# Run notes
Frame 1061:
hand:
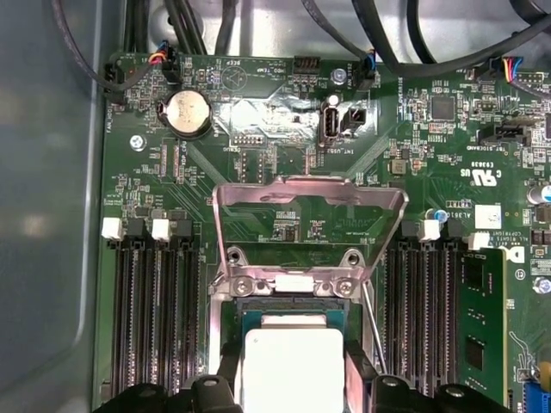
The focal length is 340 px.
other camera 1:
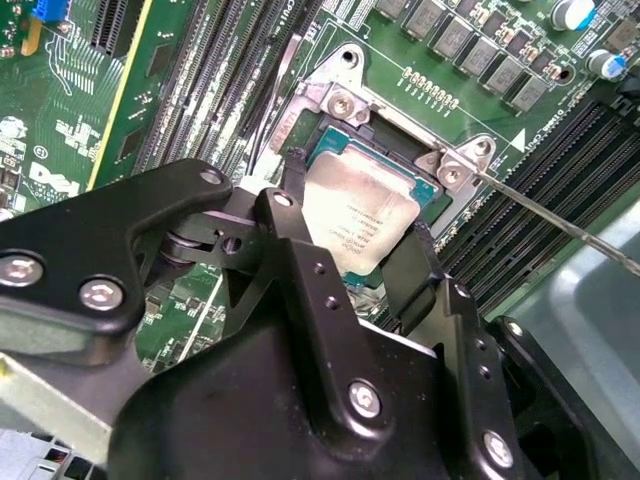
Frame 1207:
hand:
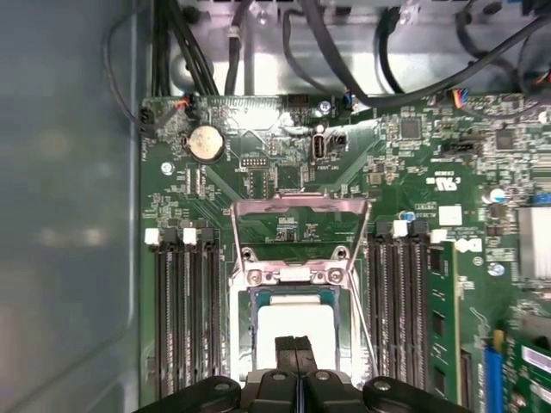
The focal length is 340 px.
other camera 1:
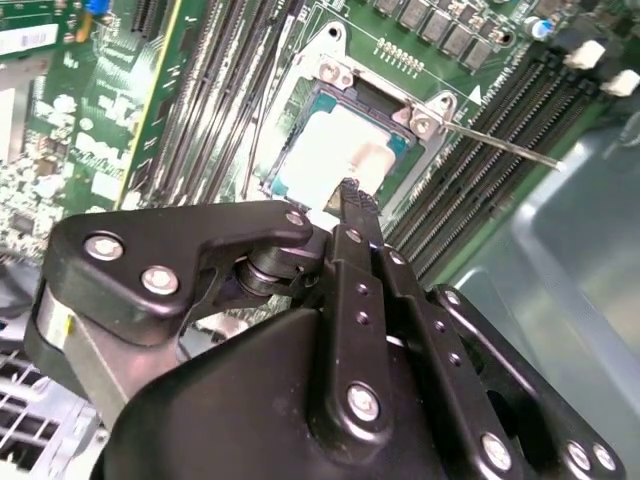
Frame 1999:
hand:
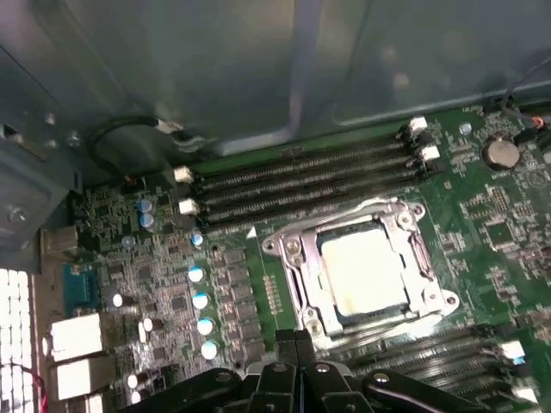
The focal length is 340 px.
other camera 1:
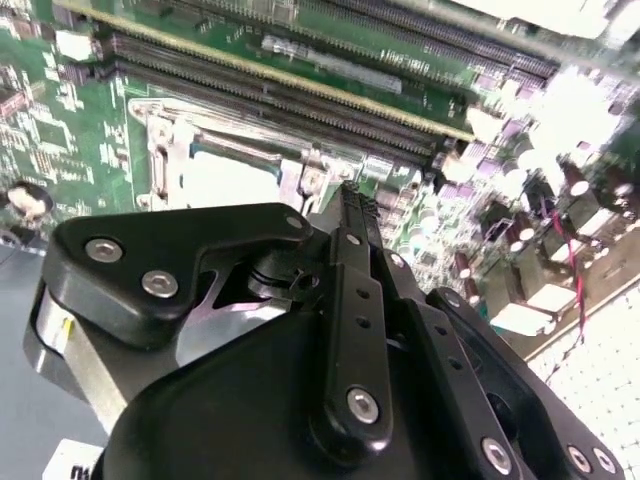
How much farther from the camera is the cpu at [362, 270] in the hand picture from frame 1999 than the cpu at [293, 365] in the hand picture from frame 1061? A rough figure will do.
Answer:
48 mm
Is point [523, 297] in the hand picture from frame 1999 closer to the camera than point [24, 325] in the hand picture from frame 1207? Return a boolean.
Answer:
false
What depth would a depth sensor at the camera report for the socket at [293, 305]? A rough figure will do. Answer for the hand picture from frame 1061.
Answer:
153 mm
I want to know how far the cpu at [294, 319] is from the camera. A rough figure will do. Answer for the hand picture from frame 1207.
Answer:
191 mm
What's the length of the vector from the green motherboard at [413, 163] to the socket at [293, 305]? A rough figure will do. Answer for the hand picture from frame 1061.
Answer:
88 mm
